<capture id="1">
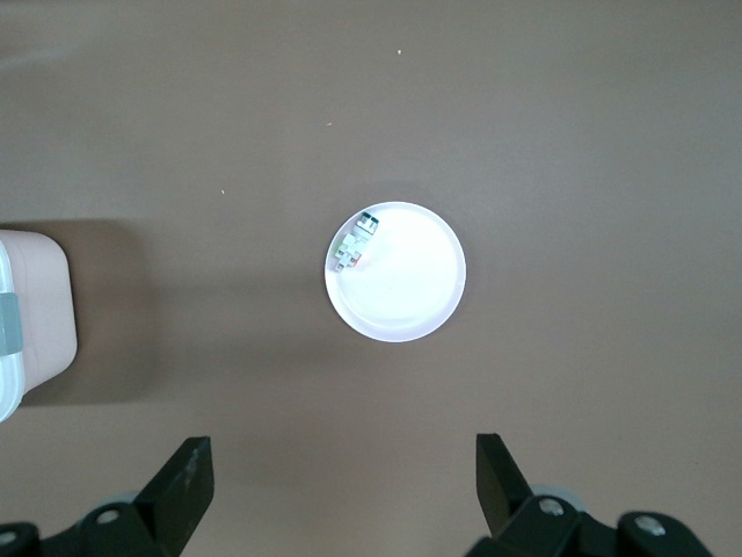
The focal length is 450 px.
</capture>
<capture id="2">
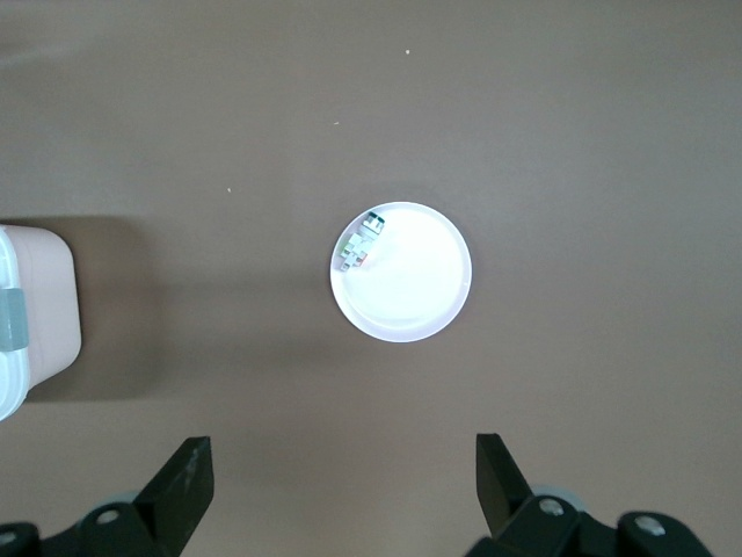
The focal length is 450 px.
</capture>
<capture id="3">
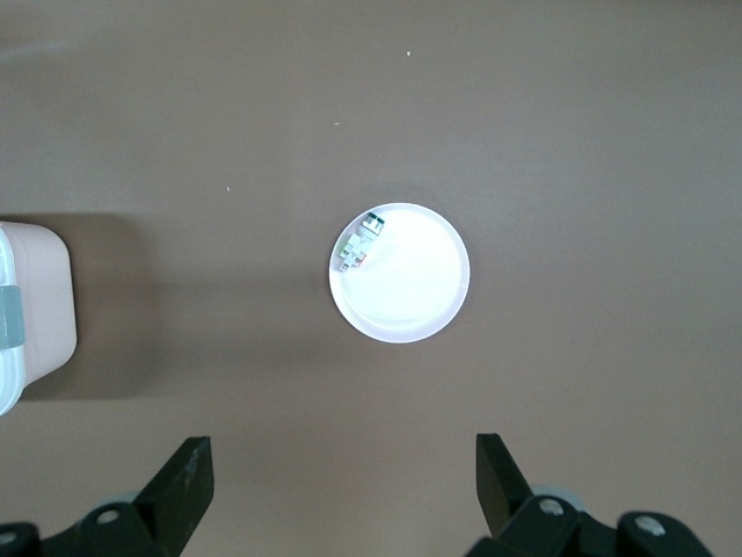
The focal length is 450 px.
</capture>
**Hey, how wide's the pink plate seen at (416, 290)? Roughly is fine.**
7 in

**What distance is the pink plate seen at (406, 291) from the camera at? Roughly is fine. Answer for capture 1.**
24 in

